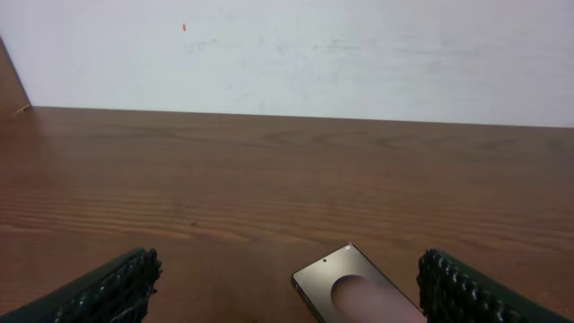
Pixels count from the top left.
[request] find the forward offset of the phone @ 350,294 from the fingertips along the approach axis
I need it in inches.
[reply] Estimated 4.3 in.
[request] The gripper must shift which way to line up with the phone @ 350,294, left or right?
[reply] Confirmed: right.
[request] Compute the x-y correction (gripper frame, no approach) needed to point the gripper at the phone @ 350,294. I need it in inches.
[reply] The gripper should go 2.2 in to the right and 5.8 in down.
